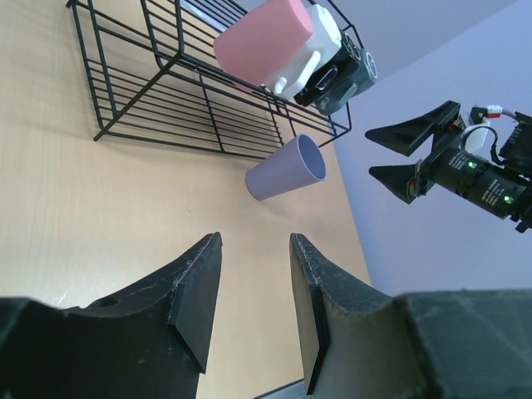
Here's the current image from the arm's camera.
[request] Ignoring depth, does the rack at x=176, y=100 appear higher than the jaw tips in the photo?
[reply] yes
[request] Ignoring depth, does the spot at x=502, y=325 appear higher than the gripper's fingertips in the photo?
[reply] no
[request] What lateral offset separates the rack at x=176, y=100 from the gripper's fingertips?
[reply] left: 13.9 centimetres
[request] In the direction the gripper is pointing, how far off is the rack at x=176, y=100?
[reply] 37.2 centimetres
